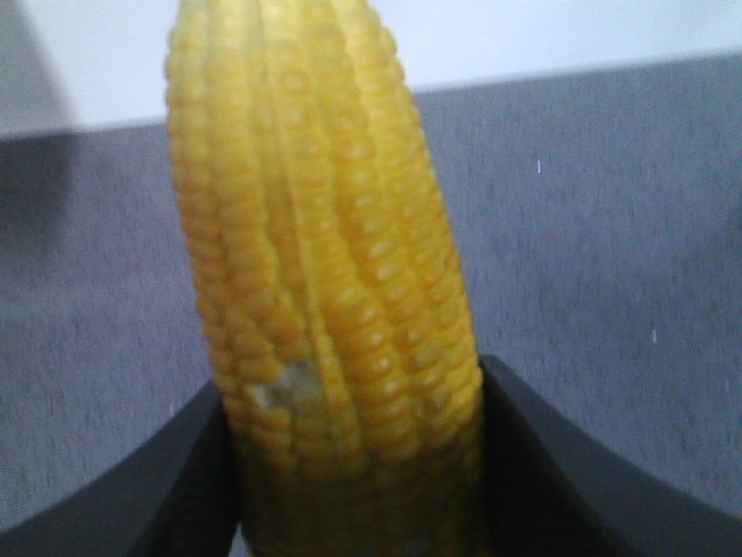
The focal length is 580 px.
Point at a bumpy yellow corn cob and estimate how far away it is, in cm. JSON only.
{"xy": [333, 306], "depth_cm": 8.8}
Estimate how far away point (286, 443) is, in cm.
9.3
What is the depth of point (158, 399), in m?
0.423
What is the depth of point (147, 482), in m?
0.077
